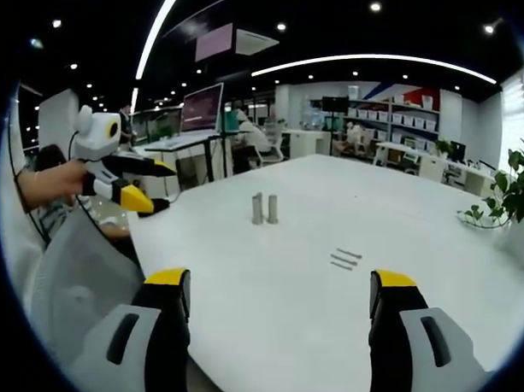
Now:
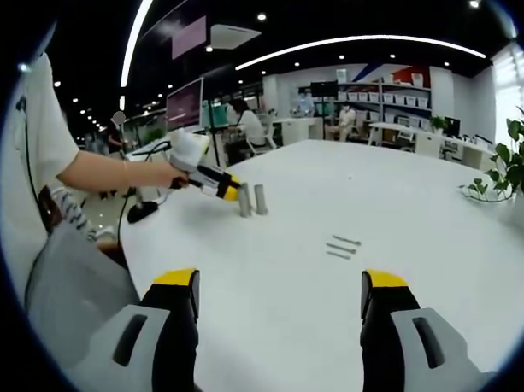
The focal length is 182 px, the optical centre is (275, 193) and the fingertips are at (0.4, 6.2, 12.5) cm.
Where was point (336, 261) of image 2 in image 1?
[339, 271]
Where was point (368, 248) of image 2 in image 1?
[369, 261]
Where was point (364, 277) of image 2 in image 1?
[373, 277]
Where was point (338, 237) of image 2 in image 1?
[342, 250]
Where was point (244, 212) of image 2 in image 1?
[256, 219]
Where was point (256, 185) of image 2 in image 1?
[271, 196]
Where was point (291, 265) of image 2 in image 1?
[299, 271]
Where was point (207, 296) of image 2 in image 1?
[211, 295]
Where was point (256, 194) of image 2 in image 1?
[270, 204]
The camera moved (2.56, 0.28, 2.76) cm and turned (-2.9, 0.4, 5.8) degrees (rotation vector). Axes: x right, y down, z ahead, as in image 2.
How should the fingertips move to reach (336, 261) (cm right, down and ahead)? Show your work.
Same point in image 1: (339, 271)
Lens distortion: too large to triangulate
Depth by eye ≈ 24.8 cm
Right of the camera ≈ 9.1 cm
Down from the camera ≈ 10.2 cm
From the fingertips = (right, down, depth) - fingertips = (9.1, 10.2, 24.8) - (0.4, 6.2, 12.5) = (8.7, 4.0, 12.3) cm
Would closing now pinch that exact spot? no
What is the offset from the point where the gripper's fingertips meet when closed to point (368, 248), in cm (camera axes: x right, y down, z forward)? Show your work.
Same point in image 1: (369, 261)
Lens distortion: too large to triangulate
Depth by eye ≈ 25.9 cm
Right of the camera ≈ 15.4 cm
Down from the camera ≈ 9.1 cm
From the fingertips = (right, down, depth) - fingertips = (15.4, 9.1, 25.9) - (0.4, 6.2, 12.5) = (15.0, 2.9, 13.4) cm
Would closing now pinch that exact spot? no
